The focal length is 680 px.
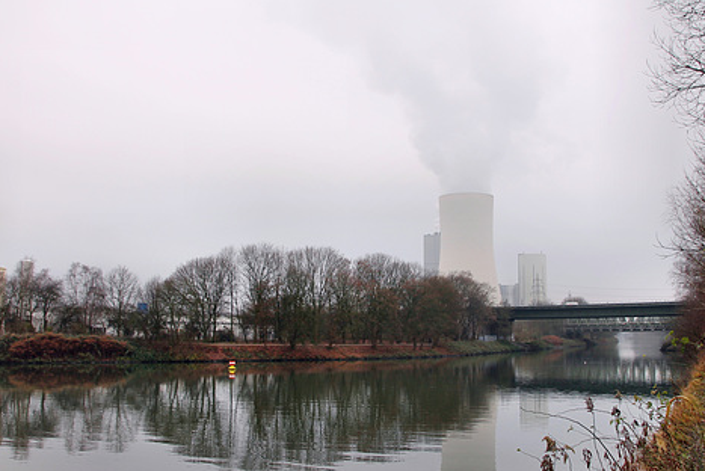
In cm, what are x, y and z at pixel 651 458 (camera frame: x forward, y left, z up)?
(465, -210, -157)

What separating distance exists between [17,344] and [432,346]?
35225mm

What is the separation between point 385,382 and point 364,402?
9.01m

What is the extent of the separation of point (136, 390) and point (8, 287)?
3567 centimetres

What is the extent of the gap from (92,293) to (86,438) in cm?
4783

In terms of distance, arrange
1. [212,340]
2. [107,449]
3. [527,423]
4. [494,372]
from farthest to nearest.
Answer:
[212,340]
[494,372]
[527,423]
[107,449]

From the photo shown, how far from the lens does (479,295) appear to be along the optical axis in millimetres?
62676

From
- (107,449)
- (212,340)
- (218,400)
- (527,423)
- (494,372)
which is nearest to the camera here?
(107,449)

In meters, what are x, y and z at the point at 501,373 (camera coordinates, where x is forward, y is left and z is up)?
(39.07, -8.73, -8.08)

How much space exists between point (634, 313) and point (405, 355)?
23543 millimetres

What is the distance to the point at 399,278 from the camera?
64.6 m

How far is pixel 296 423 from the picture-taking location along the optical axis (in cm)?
1699

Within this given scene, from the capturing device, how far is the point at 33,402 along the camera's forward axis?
856 inches

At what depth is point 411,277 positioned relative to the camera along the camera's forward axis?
2575 inches

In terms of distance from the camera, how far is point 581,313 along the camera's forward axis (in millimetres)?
67639

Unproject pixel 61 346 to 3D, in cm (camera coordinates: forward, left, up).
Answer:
(4323, 1825, -699)

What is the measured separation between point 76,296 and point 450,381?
40.2 m

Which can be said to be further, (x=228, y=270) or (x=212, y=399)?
(x=228, y=270)

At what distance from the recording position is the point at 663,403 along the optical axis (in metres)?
5.88

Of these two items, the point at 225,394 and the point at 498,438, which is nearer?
the point at 498,438

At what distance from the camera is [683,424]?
8.14 meters

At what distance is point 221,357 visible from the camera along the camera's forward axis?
48.6 m

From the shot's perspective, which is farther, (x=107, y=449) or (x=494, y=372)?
(x=494, y=372)
